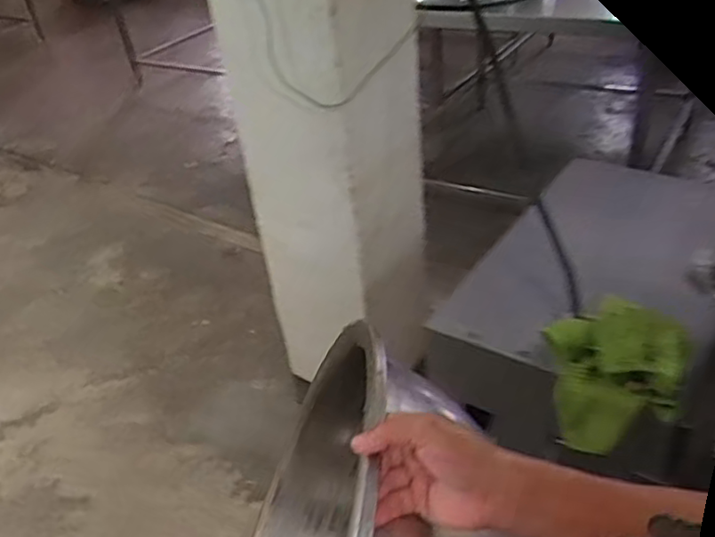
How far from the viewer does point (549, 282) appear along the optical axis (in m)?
1.375

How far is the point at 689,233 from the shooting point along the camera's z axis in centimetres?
134.2

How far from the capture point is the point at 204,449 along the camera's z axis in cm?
189.8

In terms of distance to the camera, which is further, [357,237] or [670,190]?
[357,237]

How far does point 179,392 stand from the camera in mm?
2093

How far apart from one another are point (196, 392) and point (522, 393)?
1.040 m

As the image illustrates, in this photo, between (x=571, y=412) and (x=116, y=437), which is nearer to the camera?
(x=571, y=412)

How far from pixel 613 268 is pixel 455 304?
0.339 metres

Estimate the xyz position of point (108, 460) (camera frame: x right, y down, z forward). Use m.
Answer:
(-0.700, 0.538, 1.842)

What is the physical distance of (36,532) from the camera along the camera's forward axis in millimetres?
1699

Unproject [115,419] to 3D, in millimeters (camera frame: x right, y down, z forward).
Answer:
(-727, 452, 1969)

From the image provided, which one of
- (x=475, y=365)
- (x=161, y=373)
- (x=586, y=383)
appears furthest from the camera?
(x=161, y=373)

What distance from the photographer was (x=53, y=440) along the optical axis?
6.410 ft

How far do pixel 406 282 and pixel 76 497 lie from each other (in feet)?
3.484

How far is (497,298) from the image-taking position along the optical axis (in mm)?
1391

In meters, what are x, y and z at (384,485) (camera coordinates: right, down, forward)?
(0.020, 0.162, 0.488)

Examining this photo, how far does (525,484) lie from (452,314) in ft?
3.122

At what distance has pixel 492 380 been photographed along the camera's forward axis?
1.663m

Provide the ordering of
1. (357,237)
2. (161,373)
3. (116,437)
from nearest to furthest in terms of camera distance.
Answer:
(357,237)
(116,437)
(161,373)

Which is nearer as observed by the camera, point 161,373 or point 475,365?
point 475,365

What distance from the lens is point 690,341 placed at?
3.172ft

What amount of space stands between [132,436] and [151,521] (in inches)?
11.05

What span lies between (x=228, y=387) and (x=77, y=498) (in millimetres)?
552
